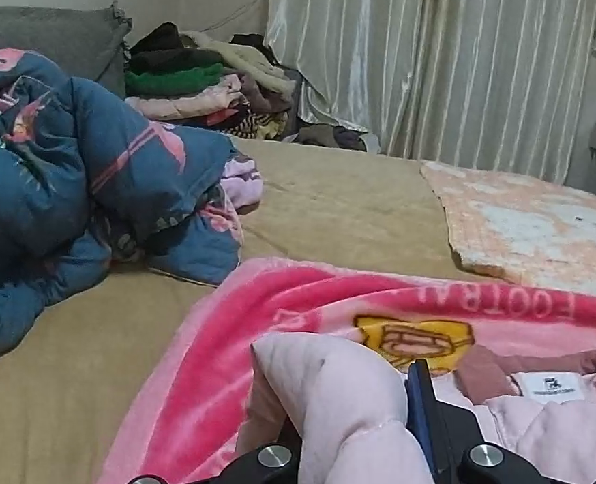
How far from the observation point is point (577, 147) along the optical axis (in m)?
2.40

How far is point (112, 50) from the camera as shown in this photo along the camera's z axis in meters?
1.65

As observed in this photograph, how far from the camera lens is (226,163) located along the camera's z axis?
3.043 ft

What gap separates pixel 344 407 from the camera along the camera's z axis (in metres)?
0.08

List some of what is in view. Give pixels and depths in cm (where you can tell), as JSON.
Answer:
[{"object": "mat", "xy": [547, 230], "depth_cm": 97.0}, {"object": "blanket", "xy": [241, 360]}, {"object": "curtain", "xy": [444, 12], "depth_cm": 217.1}, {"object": "bundled quilt", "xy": [23, 196], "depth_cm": 51.8}]

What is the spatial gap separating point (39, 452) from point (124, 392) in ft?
0.42

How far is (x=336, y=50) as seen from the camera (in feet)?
8.12

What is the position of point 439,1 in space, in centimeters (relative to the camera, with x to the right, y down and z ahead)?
(78.5, -149.2, 215.8)

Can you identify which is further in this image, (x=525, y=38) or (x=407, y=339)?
(x=525, y=38)

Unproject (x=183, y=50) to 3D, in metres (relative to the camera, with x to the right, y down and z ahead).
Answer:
(-0.573, -0.901, 1.794)

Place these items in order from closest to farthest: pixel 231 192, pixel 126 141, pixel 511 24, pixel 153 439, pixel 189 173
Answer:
pixel 153 439, pixel 126 141, pixel 189 173, pixel 231 192, pixel 511 24

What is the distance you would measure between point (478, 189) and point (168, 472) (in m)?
1.25

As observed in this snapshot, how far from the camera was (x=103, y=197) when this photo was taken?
63.1 cm

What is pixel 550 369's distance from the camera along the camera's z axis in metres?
0.42

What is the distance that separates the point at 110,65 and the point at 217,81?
1.767 feet

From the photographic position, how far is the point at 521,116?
2394 mm

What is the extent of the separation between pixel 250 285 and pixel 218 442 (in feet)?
0.82

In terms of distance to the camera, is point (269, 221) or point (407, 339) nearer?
point (407, 339)
